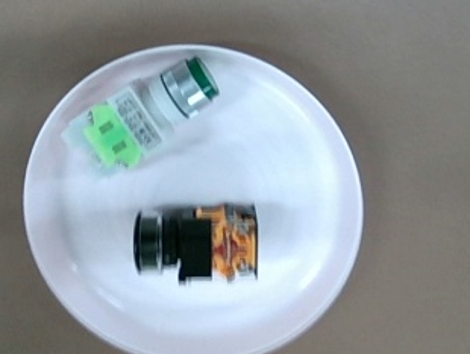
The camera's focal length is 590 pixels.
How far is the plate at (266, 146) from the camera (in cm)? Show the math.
Actual span ~ 18.5 cm
Opposite edges: (25, 205), (363, 205)
Span in the image = 363 - 25 = 338 px
Depth = focal length * actual span / span in the image = 590 * 18.5 / 338 = 32.3 cm
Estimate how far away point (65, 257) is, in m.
0.340
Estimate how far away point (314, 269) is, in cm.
33.6
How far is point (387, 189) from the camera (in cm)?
32.8
